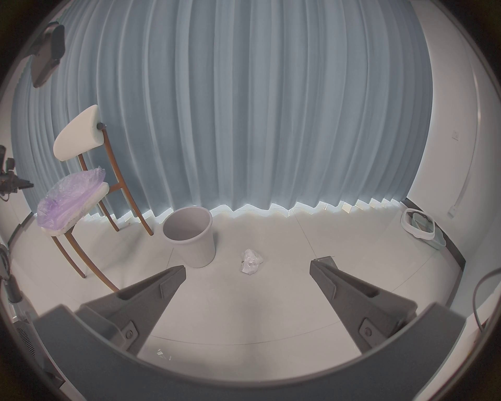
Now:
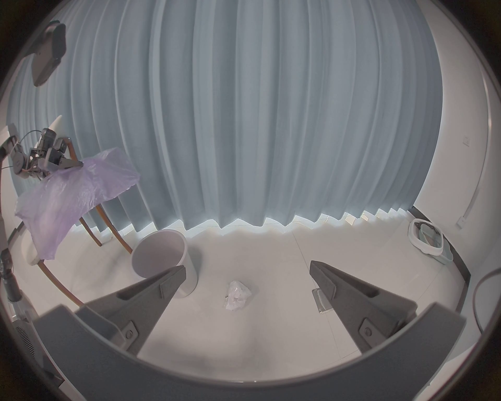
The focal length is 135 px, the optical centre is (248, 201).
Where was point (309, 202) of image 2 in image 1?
[308, 190]
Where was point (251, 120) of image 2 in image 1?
[262, 121]
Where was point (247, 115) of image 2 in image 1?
[258, 117]
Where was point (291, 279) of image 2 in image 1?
[295, 251]
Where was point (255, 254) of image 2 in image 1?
[263, 232]
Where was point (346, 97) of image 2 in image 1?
[338, 102]
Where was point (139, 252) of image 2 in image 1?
[169, 224]
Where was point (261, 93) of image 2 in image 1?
[270, 99]
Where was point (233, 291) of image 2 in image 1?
[248, 257]
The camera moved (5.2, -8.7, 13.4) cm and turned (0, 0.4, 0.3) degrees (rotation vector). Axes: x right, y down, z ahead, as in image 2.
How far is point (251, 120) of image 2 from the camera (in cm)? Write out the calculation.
Match in image 1: (262, 121)
Lens distortion: too large to triangulate
Depth by eye ≈ 50.1 cm
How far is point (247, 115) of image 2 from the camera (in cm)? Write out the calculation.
Match in image 1: (258, 117)
Lens distortion: too large to triangulate
Depth by eye ≈ 49.9 cm
